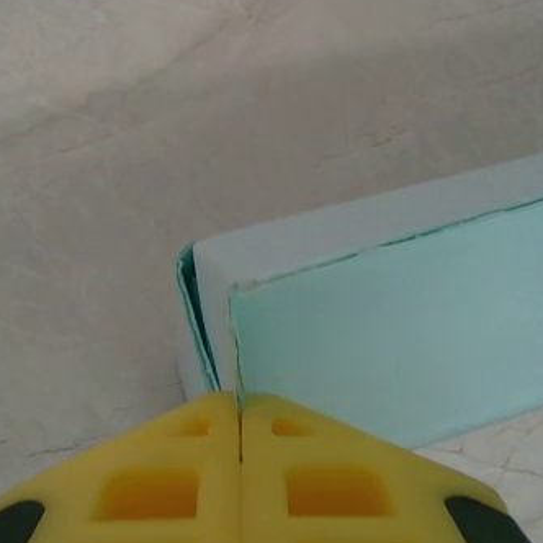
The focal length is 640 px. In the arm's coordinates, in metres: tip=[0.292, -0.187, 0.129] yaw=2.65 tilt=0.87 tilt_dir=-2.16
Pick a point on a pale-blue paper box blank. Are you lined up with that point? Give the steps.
Pale-blue paper box blank: at (426, 313)
Where the gripper would land if lowered straight down: (197, 451)
Gap right in the image ≈ 0.037 m
Gap up in the image ≈ 0.021 m
Image right, in the arm's axes = (cos(yaw), sin(yaw)) = (cos(2.65), sin(2.65)) = (-0.882, 0.472)
Image up, in the arm's axes = (-sin(yaw), cos(yaw)) = (-0.472, -0.882)
Move = gap right · image right + gap up · image up = 0.037 · (-0.882, 0.472) + 0.021 · (-0.472, -0.882) = (-0.043, -0.001) m
Goal = tip + move = (0.292, -0.187) + (-0.043, -0.001) = (0.249, -0.188) m
Length of the move = √((-0.043)² + (-0.001)²) = 0.043 m
Lined up (within 0.02 m)? 0.043 ≥ 0.02, so no
